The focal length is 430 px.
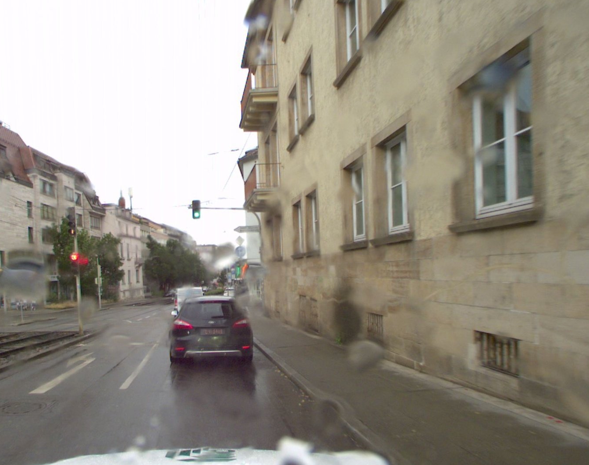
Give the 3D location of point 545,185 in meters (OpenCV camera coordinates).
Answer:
(2.34, -0.40, 4.94)

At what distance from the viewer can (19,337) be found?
16209 millimetres

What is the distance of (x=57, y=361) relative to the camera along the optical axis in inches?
344

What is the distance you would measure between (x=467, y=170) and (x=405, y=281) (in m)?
2.09

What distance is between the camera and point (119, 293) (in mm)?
65268

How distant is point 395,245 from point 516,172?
2561 millimetres

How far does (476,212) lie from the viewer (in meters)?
6.36

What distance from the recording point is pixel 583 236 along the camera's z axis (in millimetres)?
4513

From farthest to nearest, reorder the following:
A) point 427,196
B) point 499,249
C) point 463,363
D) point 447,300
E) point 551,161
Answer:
1. point 427,196
2. point 447,300
3. point 463,363
4. point 499,249
5. point 551,161

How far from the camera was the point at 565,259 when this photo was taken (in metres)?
4.69

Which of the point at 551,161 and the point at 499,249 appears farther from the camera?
the point at 499,249

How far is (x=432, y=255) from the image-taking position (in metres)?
6.88

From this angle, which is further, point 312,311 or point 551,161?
point 312,311

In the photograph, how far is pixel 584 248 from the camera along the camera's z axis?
4501 millimetres

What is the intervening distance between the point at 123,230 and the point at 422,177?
69.0m

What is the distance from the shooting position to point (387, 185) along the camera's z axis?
8.86 m

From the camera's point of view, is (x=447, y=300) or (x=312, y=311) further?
(x=312, y=311)

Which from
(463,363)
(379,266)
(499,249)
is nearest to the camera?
(499,249)

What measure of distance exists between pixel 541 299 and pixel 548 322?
0.76 feet

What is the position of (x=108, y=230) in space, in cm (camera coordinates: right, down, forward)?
(-3085, -68, 6608)

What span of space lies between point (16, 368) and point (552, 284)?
29.8ft

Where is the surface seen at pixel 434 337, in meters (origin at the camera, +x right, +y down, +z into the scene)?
(1.96, 1.56, 6.77)

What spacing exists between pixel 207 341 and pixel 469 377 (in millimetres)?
4458
